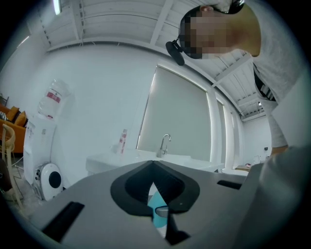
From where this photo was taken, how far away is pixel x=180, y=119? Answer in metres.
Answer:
It's about 1.218m away.
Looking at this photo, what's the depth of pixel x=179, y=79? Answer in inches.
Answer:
Estimated at 58.0in.
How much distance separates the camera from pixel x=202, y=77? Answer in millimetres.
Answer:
The depth is 1603mm.
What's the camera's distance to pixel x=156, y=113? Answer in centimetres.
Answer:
It's about 109.4cm away.
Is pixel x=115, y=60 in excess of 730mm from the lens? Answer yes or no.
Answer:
Yes.
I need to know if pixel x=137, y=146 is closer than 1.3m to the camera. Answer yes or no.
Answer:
Yes.
